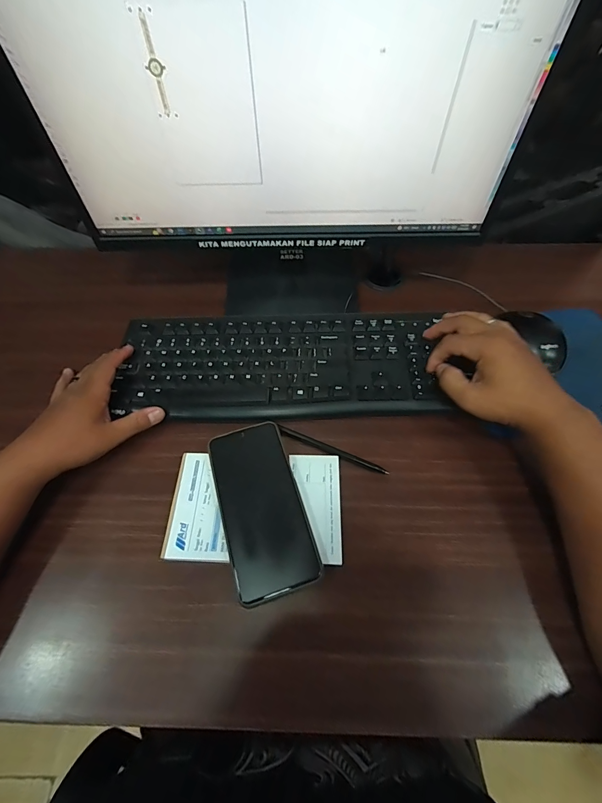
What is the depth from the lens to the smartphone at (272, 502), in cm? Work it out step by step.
Opposite edges: (234, 431), (284, 594)
Actual span across the line of sight ≈ 16.8 cm
Span in the image = √((284 − 234)² + (594 − 431)²) = 170 px
Focal length ≈ 350 px
Depth = focal length × actual span ÷ span in the image = 350 × 16.8 ÷ 170 = 34.6 cm
